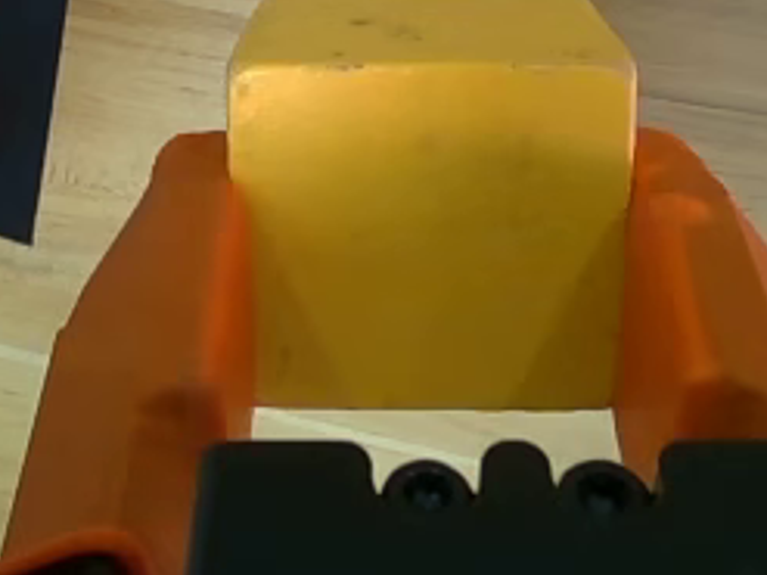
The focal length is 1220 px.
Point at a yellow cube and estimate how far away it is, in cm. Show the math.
Location: (426, 138)
Edges: (243, 200), (625, 200)
Span in the image = 625 - 243 = 382 px
Real span ≈ 3.9 cm
Depth = focal length * real span / span in the image = 1220 * 3.9 / 382 = 12.5 cm
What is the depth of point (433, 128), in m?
0.12
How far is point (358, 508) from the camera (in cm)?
7.6
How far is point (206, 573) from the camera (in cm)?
7.1
